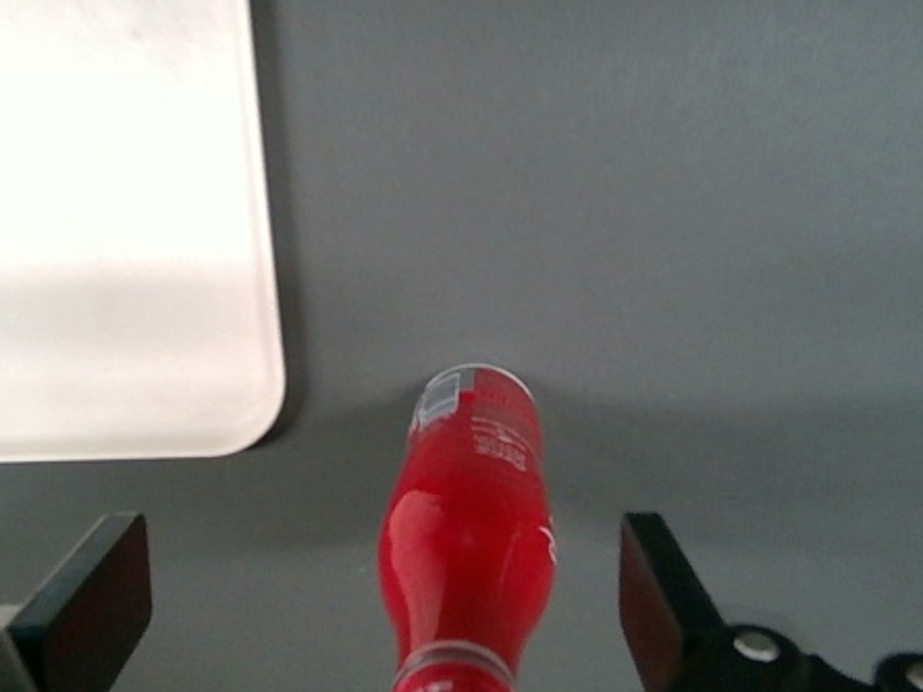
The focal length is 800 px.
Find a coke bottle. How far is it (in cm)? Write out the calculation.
Location: (468, 535)
Edge pixels: (379, 559), (556, 559)
Apparent size = 556 - 379 = 177 px
Actual size ≈ 4.7 cm
Depth = focal length · actual size / apparent size = 800 · 4.7 / 177 = 21.2 cm
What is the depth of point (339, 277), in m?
0.326
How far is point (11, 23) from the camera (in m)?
0.317
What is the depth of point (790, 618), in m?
0.337
